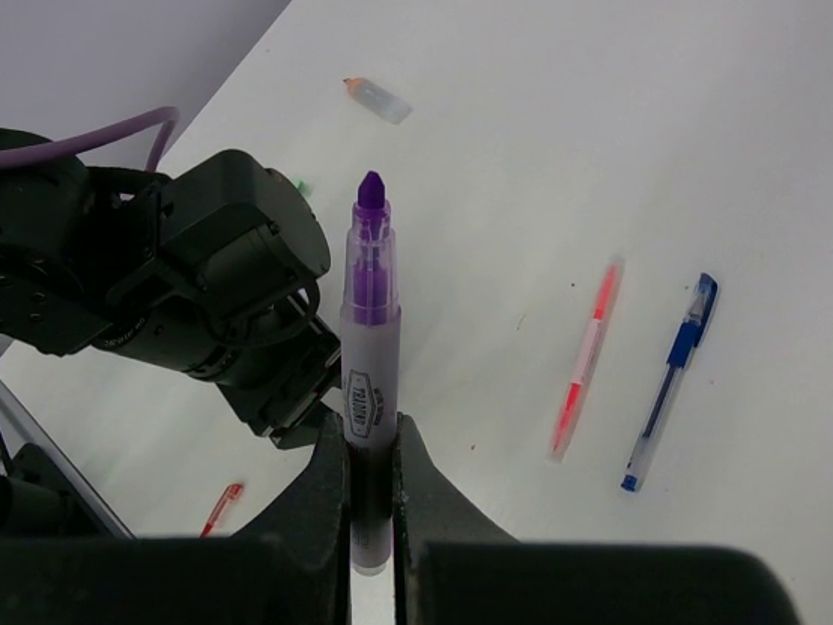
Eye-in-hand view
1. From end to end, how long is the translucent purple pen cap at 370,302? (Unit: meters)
~0.026 m
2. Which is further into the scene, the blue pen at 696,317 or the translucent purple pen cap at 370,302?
the blue pen
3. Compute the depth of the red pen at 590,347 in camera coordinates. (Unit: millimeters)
~389 mm
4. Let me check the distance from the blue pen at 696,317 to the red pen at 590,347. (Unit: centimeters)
~6.7 cm
